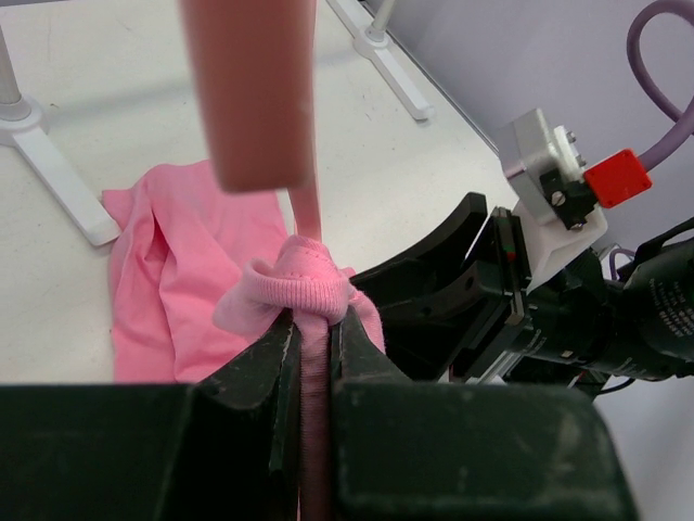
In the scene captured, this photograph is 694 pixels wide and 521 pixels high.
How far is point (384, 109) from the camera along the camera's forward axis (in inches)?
27.97

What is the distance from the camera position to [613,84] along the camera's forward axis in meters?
0.648

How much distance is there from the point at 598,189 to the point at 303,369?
0.147 m

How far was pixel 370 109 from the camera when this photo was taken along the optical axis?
698 millimetres

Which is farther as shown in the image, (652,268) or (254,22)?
(652,268)

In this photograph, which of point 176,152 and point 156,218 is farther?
point 176,152

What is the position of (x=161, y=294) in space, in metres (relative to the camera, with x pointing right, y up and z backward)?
(-0.179, -0.030, -0.426)

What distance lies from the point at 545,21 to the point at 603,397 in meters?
0.586

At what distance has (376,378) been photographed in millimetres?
82

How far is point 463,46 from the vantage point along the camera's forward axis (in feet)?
2.580

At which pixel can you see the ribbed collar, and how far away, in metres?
(305, 277), 0.117 metres

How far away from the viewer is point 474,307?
216mm

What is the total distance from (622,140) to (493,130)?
0.724ft

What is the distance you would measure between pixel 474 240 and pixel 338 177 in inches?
15.00

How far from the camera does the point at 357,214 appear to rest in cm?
59.1

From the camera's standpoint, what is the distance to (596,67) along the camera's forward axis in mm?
653

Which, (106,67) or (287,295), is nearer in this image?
(287,295)

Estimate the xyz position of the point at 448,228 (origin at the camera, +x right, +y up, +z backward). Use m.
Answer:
(0.066, 0.022, -0.258)
